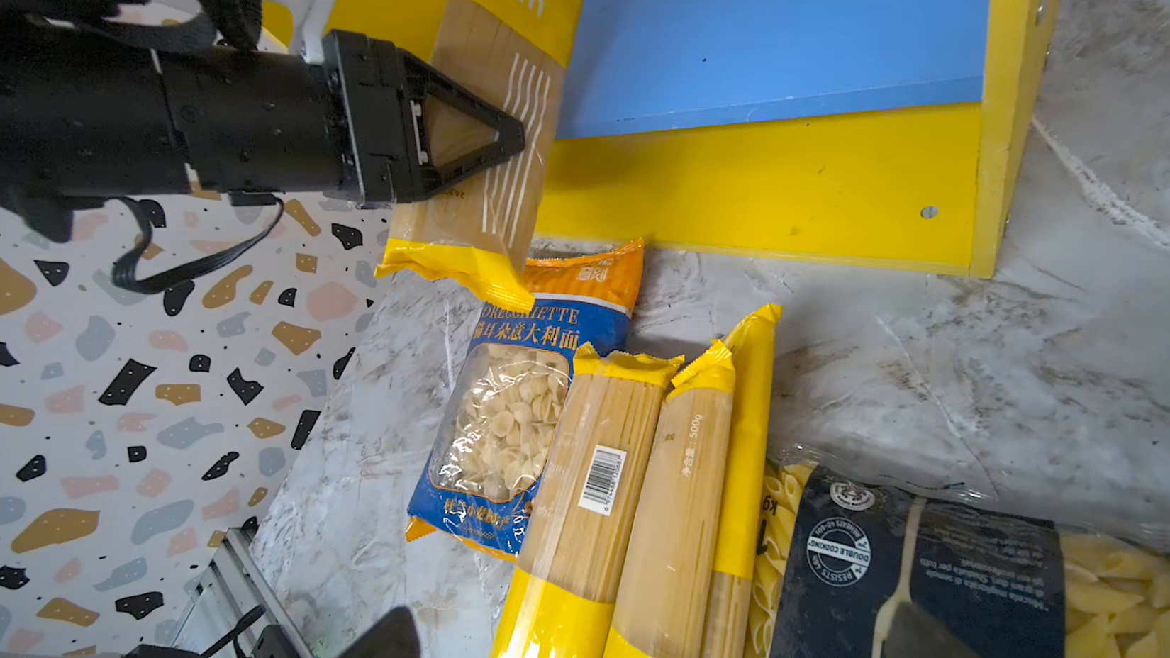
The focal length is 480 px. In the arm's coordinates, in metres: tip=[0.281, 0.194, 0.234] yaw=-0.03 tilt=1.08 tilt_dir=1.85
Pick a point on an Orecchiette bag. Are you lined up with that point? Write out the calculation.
Orecchiette bag: at (486, 463)
Going straight down, the gripper lands at: (823, 641)
Error right in the picture ~ -0.257 m
Error up in the picture ~ 0.126 m
Picture right, in the arm's axes = (cos(yaw), sin(yaw)) = (cos(-0.03), sin(-0.03)) = (1.000, -0.030)
Picture up, in the arm's axes = (-sin(yaw), cos(yaw)) = (0.030, 1.000)
Move = error right * picture right + error up * picture up = -0.257 * (1.000, -0.030) + 0.126 * (0.030, 1.000) = (-0.253, 0.134) m
New position = tip + move = (0.281, 0.194) + (-0.253, 0.134) = (0.028, 0.328) m
Length of the move = sqrt((-0.253)**2 + 0.134**2) = 0.286 m
Lined up (within 0.02 m)? 0.286 >= 0.02, so no
